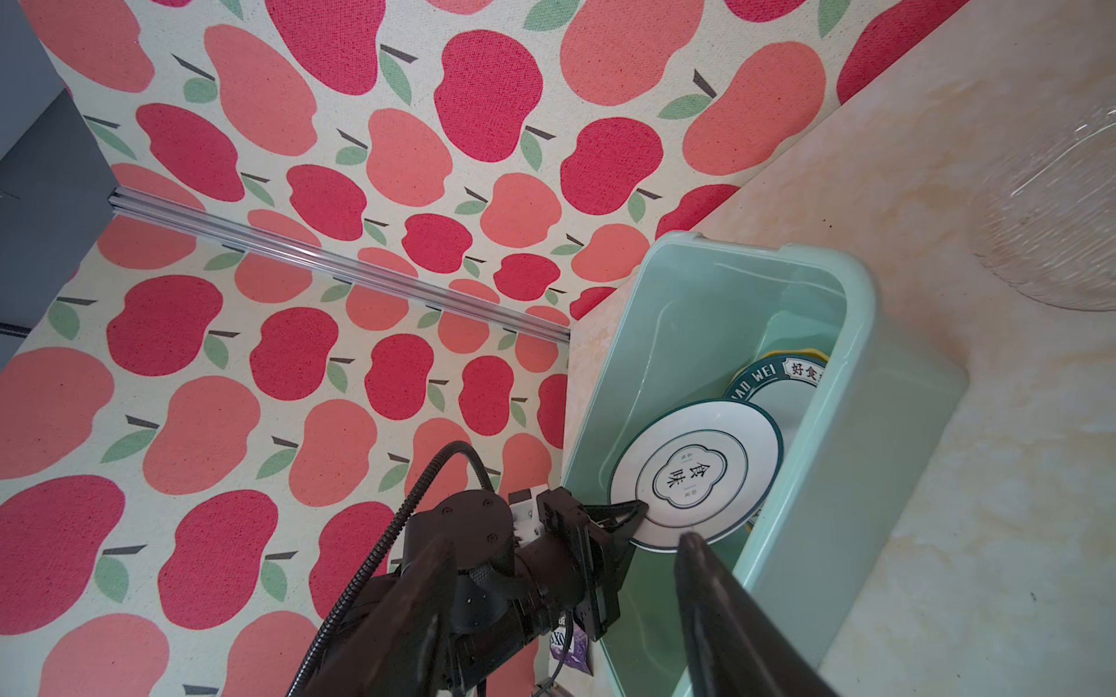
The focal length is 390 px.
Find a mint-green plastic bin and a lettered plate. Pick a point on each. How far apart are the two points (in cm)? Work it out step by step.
Mint-green plastic bin: pixel (722, 303), depth ≈ 46.7 cm
Lettered plate: pixel (699, 466), depth ≈ 38.5 cm
Gap across the image ≈ 16.6 cm
Depth gap = 46.7 - 38.5 = 8.2 cm
Straight-line distance = sqrt(gap across the image^2 + depth gap^2) = sqrt(16.6^2 + 8.2^2) = 18.5 cm
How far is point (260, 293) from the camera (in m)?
0.793
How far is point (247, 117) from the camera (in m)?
0.599
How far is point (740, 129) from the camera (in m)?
0.543
